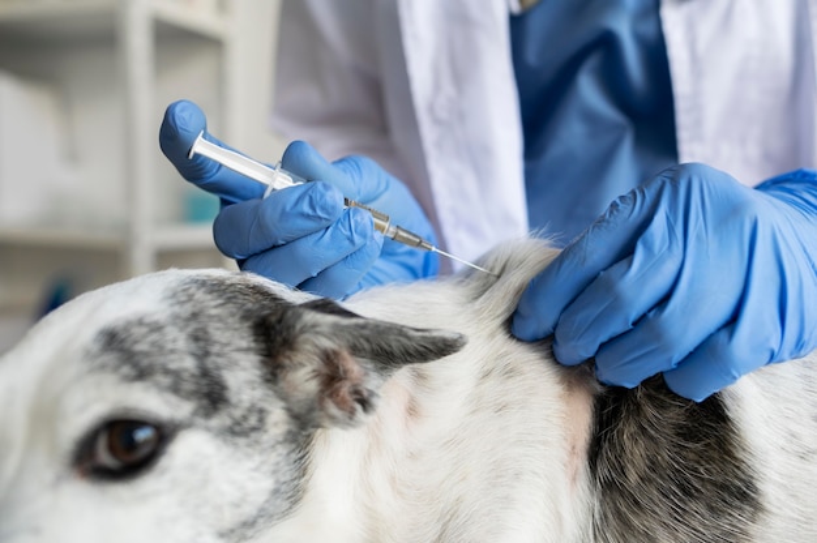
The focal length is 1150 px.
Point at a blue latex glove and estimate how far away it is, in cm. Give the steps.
Location: (306, 216)
Endpoints: (162, 150), (436, 270)
Size in pixels = √((436 - 162)² + (270 - 150)²) = 299 px
True size ≈ 13.5 cm
Distance = focal length × true size / size in pixels = 1150 × 13.5 / 299 = 51.9 cm
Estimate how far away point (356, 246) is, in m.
0.505
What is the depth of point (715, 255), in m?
0.469
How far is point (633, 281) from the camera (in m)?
0.466
